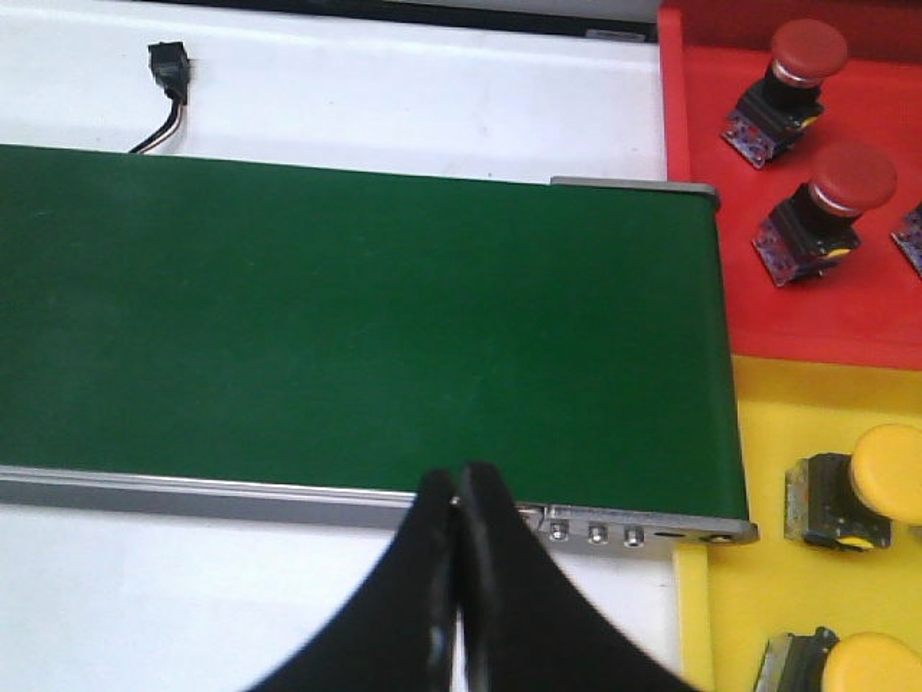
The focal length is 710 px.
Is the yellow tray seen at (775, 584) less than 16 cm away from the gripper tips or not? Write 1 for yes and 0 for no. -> 0
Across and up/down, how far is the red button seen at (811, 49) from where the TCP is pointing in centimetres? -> right: 17.3 cm, up: 7.6 cm
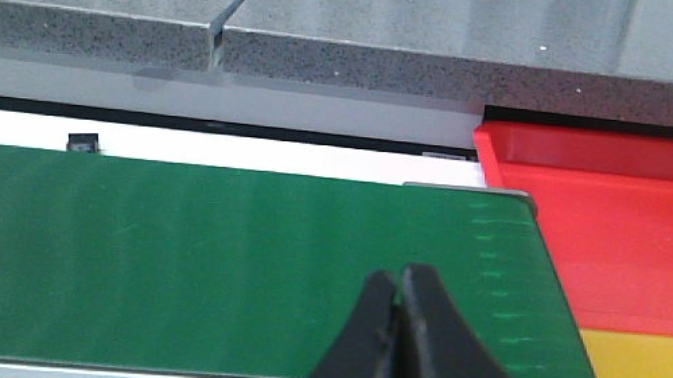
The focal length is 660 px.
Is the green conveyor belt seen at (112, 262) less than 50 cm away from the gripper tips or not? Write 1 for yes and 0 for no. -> 1
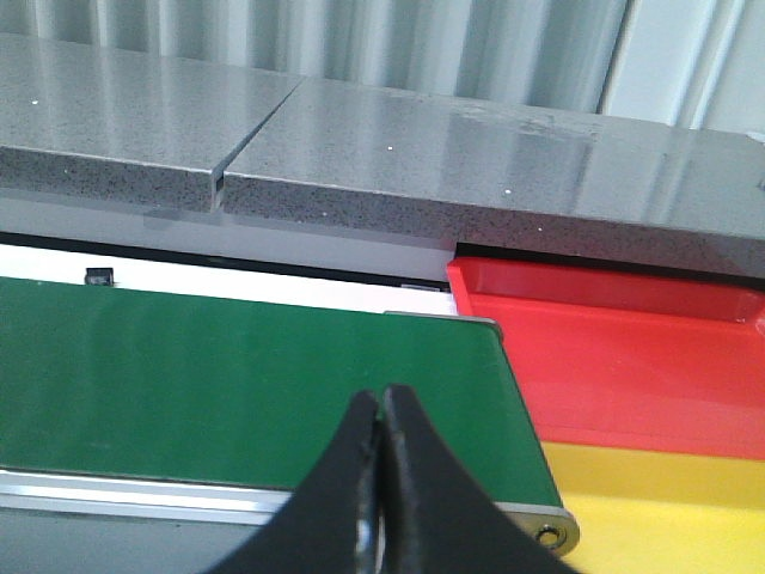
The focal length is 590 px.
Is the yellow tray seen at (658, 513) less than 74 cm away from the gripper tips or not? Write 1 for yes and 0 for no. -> 1
